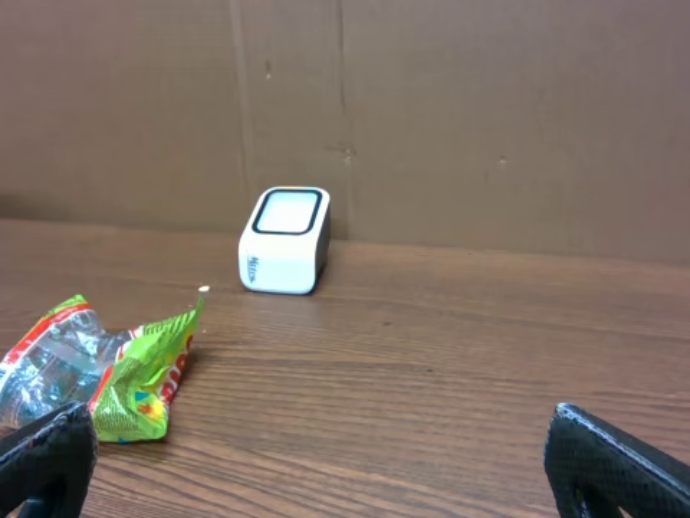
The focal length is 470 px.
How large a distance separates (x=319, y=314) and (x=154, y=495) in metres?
0.237

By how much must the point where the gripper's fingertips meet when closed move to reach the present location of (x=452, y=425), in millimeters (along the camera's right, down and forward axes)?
(83, 87, 250)

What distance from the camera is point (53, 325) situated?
0.365 m

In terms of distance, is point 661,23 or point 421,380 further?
point 661,23

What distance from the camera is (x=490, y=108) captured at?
55.2cm

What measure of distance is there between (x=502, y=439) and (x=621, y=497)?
0.280 metres

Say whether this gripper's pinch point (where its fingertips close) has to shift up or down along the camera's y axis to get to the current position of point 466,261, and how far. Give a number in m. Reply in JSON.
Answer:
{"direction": "up", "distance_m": 0.032}

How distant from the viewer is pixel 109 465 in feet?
1.032

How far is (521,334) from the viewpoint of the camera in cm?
44.7

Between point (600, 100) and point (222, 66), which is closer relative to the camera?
point (600, 100)

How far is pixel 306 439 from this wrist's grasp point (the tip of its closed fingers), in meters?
0.259

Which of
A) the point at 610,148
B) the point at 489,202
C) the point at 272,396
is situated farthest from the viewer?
the point at 489,202

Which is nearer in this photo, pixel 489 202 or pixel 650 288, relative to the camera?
pixel 650 288

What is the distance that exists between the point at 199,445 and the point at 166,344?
83 millimetres

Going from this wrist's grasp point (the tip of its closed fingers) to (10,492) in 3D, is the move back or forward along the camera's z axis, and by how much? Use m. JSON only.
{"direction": "back", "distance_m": 0.027}

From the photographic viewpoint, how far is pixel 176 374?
1.232 ft

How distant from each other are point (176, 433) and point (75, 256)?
0.423m

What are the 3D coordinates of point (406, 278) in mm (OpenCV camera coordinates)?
(71, 23, 557)

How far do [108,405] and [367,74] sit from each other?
0.457 metres

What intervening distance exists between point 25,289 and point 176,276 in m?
0.189

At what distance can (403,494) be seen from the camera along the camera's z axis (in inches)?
11.58

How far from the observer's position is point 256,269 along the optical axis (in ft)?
1.705

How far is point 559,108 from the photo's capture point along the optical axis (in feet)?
1.752

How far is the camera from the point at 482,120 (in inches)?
22.04

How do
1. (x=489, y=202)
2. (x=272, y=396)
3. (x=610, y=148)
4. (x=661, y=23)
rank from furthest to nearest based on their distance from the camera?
(x=489, y=202) → (x=610, y=148) → (x=661, y=23) → (x=272, y=396)

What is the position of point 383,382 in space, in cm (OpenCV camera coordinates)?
(3.1, 10.2, 39.0)

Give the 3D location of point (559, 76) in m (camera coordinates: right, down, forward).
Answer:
(0.234, -0.199, 0.521)
